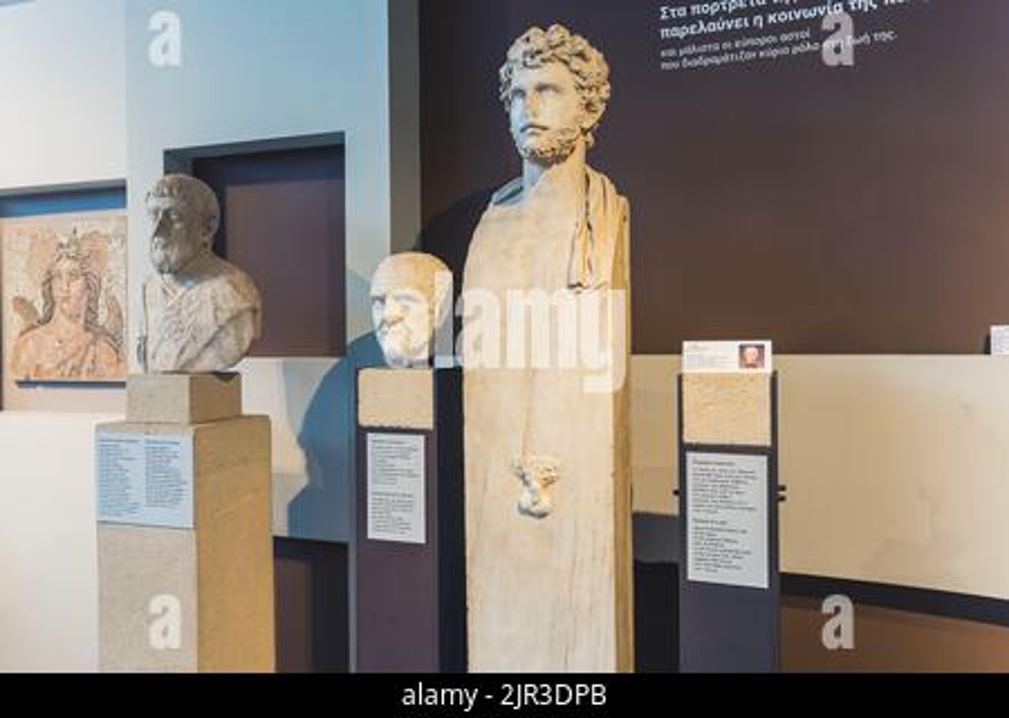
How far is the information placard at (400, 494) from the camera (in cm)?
257.2
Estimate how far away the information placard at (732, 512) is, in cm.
214.1
